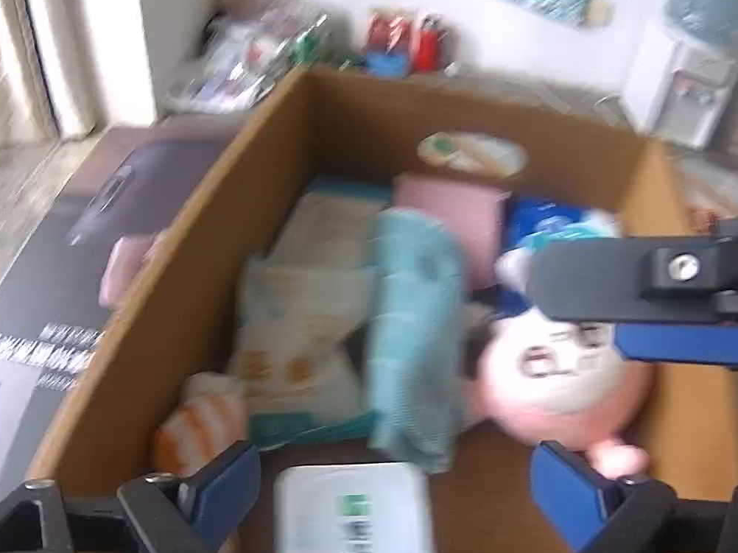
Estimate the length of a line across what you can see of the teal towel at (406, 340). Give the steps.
True span ≈ 5.4 cm
Opposite edges: (370, 340), (463, 341)
Span in pixels = √((463 - 370)² + (341 - 340)²) = 93 px
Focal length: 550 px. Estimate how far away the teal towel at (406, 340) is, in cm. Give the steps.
Depth = focal length · true span / span in pixels = 550 · 5.4 / 93 = 31.9 cm
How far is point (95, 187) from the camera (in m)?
0.530
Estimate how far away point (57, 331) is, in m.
0.407
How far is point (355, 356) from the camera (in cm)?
31.5
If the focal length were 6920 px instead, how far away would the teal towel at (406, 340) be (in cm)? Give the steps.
Depth = focal length · true span / span in pixels = 6920 · 5.4 / 93 = 401.8 cm
